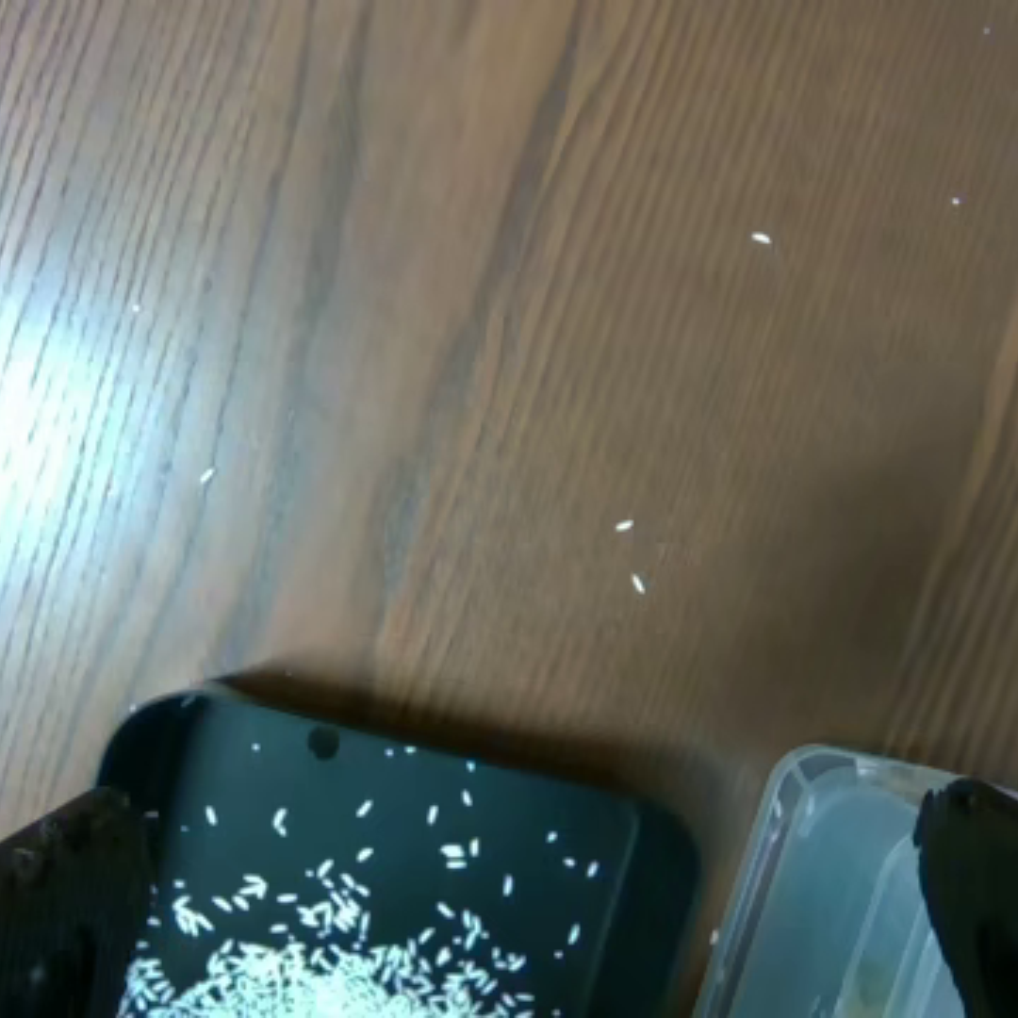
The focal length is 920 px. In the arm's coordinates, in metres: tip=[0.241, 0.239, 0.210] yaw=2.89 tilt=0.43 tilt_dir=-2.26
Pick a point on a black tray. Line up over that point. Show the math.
Black tray: at (436, 807)
Spot straight below the gripper: (400, 567)
Offset right in the picture ≈ 0.012 m
Offset up in the picture ≈ -0.083 m
Picture right, in the arm's axes = (cos(yaw), sin(yaw)) = (cos(2.89), sin(2.89)) = (-0.969, 0.249)
Picture up, in the arm's axes = (-sin(yaw), cos(yaw)) = (-0.249, -0.969)
Move = offset right × picture right + offset up × picture up = 0.012 × (-0.969, 0.249) + (-0.083) × (-0.249, -0.969) = (0.009, 0.083) m
New position = tip + move = (0.241, 0.239) + (0.009, 0.083) = (0.250, 0.322) m
Distance to move = √(0.009² + 0.083²) = 0.083 m
Lined up before moving (within 0.02 m)? 0.083 ≥ 0.02, so no
